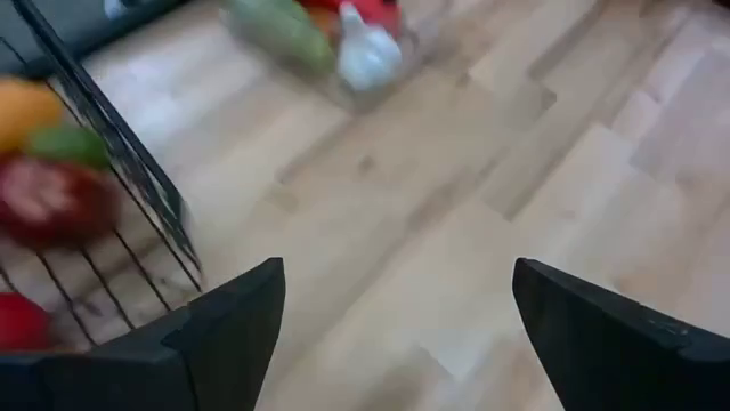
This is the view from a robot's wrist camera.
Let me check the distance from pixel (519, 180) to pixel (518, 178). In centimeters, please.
~0.2 centimeters.

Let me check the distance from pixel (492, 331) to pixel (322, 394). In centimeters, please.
~13.3 centimeters.

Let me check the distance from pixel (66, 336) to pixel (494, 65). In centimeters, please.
~44.6 centimeters.

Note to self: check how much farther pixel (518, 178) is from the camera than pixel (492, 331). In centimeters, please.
~5.7 centimeters.

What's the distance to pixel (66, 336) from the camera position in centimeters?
~25.9 centimeters.

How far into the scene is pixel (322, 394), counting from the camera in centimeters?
~25.4 centimeters.

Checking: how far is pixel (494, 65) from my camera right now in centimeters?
~39.3 centimeters.

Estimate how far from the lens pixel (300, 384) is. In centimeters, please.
~25.6 centimeters.

